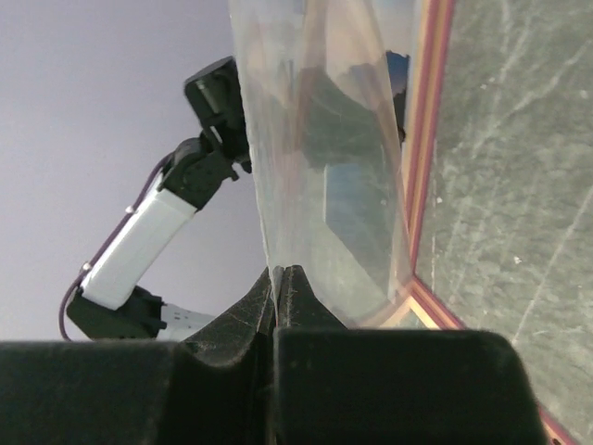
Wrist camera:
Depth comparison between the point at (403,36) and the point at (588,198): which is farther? the point at (403,36)
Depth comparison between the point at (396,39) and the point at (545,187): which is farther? the point at (396,39)
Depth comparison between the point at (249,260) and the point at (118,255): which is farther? the point at (249,260)
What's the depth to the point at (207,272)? 916 mm
